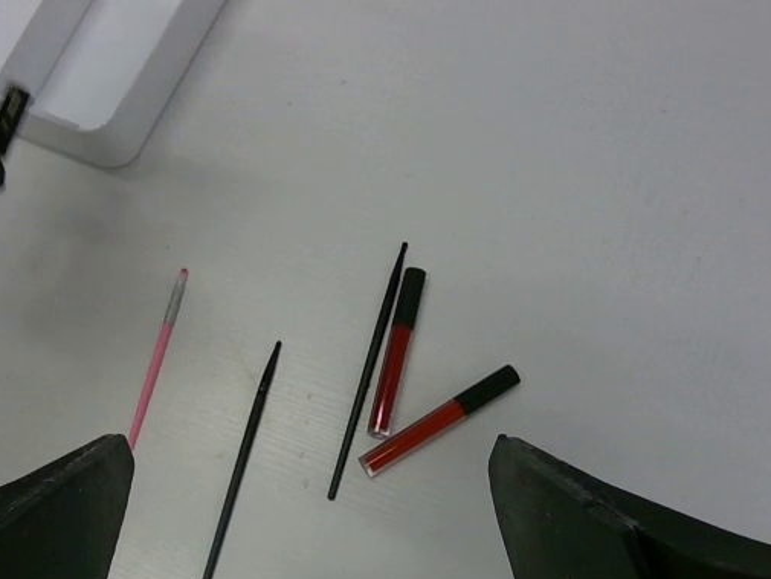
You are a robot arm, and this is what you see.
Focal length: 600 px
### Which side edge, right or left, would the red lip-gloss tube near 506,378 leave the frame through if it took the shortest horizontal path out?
right

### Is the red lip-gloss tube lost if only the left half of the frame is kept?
yes

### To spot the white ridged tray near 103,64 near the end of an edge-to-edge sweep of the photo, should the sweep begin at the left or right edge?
right

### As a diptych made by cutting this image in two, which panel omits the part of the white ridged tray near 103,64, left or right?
right

